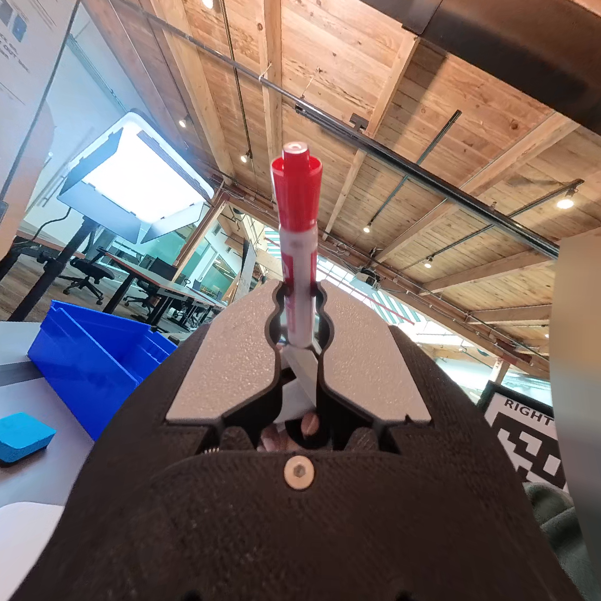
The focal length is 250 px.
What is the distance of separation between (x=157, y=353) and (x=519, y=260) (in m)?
4.28

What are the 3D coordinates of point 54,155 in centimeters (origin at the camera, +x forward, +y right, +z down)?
(405.6, -395.6, -232.9)

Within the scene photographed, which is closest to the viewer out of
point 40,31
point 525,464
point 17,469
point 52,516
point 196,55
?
point 52,516

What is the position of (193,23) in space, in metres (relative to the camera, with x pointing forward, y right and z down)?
(2.844, -1.206, -3.123)

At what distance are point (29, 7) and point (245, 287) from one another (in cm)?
104.6

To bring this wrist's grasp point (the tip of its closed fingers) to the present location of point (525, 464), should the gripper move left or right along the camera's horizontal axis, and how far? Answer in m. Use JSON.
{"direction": "right", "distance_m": 0.536}

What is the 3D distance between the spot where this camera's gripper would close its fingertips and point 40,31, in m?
0.44

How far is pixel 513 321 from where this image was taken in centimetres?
425.1

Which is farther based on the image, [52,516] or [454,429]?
[52,516]

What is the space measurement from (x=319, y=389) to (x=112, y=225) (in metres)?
0.79

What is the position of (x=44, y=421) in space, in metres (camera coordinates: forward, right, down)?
(0.334, -0.338, 0.161)

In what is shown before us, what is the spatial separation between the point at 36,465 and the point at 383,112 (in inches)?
118.89

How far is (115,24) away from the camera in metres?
3.33

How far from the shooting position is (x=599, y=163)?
2.02 metres

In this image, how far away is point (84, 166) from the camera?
0.52 meters

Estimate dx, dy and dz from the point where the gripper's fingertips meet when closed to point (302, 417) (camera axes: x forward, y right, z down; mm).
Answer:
(47, 2, 98)

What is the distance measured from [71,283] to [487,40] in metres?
5.22

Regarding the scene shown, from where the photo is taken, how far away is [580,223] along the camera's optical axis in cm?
255.6

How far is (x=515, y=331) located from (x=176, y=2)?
22.871ft

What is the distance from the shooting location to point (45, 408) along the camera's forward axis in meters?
0.36

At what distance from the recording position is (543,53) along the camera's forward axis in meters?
1.05

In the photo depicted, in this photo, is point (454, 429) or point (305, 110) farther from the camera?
point (305, 110)

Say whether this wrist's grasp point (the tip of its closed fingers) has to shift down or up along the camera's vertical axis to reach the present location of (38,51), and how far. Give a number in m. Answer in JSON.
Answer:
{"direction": "up", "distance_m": 0.275}

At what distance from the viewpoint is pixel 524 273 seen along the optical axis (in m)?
3.58

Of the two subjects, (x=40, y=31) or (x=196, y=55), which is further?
(x=196, y=55)

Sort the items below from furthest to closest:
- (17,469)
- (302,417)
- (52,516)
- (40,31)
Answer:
(40,31) → (17,469) → (52,516) → (302,417)

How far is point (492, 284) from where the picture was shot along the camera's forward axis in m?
4.17
